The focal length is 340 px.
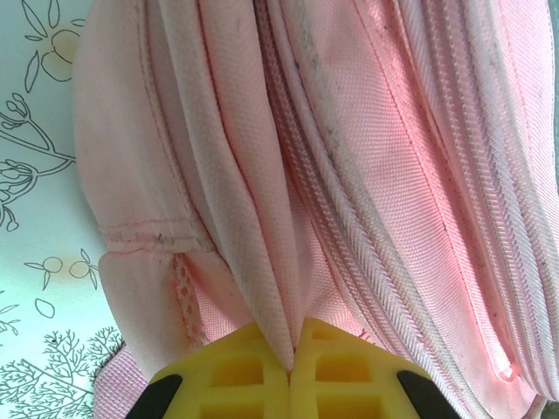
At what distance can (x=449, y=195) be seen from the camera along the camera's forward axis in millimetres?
102

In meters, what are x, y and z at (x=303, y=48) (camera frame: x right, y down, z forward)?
(0.005, -0.035, 0.074)

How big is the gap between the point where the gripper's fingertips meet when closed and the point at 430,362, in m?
0.048

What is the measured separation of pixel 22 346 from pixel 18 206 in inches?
2.03

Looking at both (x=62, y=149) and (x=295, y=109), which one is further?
(x=62, y=149)

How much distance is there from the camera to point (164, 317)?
3.77 inches

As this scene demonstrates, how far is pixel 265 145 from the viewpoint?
0.069 meters

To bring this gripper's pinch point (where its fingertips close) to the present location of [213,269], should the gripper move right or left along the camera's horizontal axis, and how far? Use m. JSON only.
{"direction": "left", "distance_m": 0.019}

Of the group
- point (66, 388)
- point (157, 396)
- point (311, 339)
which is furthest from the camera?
point (66, 388)

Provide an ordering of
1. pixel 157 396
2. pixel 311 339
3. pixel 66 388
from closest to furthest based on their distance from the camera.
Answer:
pixel 157 396, pixel 311 339, pixel 66 388

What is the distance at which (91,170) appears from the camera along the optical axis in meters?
0.109

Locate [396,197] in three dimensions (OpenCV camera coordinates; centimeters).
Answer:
(3.0, -0.3, 9.1)

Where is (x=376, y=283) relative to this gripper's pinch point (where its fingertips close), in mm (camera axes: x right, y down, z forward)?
(23, -15, -3)

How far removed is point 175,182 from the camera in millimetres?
82

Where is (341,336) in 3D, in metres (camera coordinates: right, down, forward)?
(0.013, 0.029, 0.078)

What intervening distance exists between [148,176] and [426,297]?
3.33 inches

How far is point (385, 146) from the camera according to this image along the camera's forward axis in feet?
0.291

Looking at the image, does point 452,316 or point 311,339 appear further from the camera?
point 452,316

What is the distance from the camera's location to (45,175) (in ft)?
0.385

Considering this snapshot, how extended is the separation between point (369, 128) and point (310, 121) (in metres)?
0.017

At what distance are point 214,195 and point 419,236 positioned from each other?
2.38 inches

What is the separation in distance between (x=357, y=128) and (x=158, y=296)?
0.230 feet

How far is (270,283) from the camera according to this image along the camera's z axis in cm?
7.1

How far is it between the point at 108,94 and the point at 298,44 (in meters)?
0.053

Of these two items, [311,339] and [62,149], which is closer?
[311,339]

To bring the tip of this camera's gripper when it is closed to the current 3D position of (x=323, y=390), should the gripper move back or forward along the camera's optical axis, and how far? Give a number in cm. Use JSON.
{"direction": "back", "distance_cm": 3.6}

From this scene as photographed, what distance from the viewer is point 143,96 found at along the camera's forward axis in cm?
8.1
